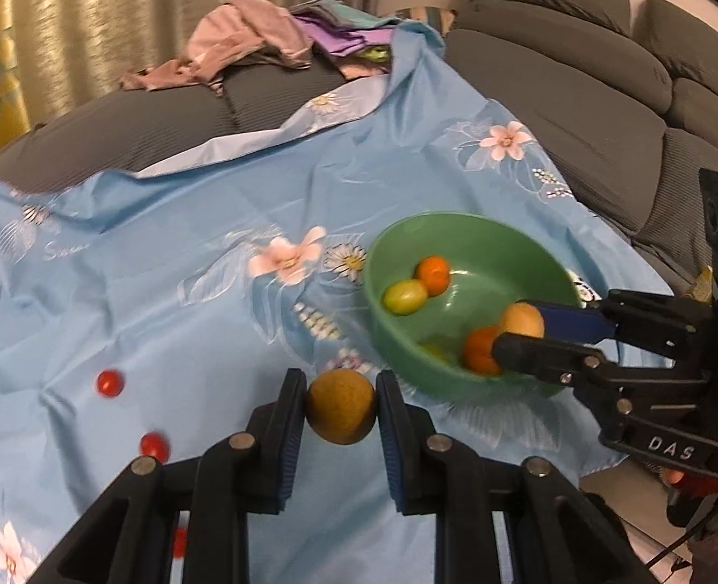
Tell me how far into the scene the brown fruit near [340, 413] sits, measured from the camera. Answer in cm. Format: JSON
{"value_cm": 10.1}
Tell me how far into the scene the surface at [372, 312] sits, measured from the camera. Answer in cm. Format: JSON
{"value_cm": 24.7}
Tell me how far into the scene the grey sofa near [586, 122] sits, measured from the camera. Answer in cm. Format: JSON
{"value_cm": 55.5}
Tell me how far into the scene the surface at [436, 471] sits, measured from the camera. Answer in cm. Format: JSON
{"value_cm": 7.0}
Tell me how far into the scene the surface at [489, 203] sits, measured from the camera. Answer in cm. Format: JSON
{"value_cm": 52.1}
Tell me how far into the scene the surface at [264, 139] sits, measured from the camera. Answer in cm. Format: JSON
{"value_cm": 53.1}
